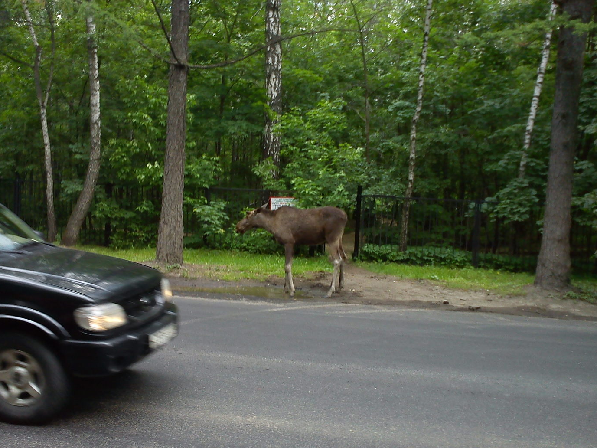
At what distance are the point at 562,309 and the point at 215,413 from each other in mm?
8431

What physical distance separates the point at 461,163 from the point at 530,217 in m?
3.88

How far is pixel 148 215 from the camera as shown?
1845 centimetres

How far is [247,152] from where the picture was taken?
2441cm

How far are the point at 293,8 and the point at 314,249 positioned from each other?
12.6 m

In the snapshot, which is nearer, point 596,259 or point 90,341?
point 90,341

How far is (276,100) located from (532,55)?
7977mm

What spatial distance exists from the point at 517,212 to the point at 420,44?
8.00 m

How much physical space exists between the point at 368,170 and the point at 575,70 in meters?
6.71

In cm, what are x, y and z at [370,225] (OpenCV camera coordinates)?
(210, 5, 1648)

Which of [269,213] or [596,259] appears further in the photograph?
[596,259]

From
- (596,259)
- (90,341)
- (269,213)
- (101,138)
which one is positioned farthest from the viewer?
(101,138)

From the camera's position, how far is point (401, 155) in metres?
19.1

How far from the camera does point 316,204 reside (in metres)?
15.5

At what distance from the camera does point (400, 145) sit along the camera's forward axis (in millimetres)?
18752

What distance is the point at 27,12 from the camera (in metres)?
17.4

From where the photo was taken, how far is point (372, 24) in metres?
23.6

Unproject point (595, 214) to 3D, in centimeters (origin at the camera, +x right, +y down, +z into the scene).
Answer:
(716, -22, 1370)

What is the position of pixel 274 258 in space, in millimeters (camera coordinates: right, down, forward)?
(-677, 969, 16049)

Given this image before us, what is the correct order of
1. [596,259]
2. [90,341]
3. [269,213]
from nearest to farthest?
1. [90,341]
2. [269,213]
3. [596,259]

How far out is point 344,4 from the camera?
30.1m

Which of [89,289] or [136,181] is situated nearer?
[89,289]

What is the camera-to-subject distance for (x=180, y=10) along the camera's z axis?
13.5 metres
